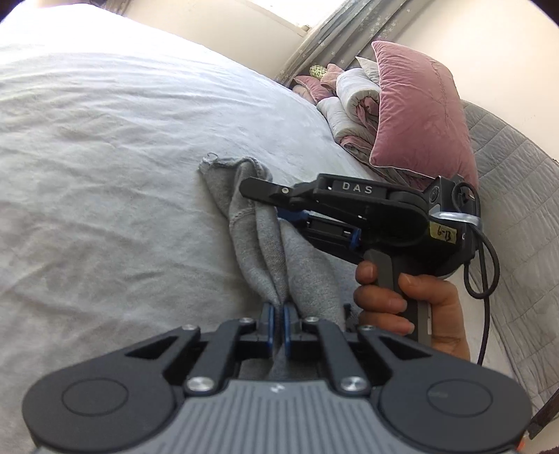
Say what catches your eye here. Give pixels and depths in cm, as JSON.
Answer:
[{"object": "pale grey sheet", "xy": [105, 168], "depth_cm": 18.3}, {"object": "grey curtain", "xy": [342, 38], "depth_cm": 165.0}, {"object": "pink velvet pillow", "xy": [419, 112], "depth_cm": 65.7}]

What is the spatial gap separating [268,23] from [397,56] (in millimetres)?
1567

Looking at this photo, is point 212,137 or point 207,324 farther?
point 212,137

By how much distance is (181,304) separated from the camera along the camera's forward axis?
15.4 cm

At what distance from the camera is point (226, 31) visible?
1618 mm

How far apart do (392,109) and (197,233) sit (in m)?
0.783

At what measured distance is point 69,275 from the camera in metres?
0.116

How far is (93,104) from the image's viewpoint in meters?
0.225

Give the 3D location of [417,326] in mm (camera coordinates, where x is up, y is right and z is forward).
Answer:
(-61, 106, 171)

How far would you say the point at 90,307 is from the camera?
0.115m

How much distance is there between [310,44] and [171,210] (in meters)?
2.225

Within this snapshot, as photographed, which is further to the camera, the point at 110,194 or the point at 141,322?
the point at 110,194

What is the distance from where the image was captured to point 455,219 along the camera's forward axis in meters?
0.165

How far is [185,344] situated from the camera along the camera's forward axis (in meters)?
0.079

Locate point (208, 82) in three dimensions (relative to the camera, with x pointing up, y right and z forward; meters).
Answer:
(0.391, -0.166, 0.523)

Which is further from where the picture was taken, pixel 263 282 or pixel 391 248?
pixel 391 248

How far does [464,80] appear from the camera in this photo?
1.035 metres

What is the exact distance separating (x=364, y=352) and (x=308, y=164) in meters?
0.451
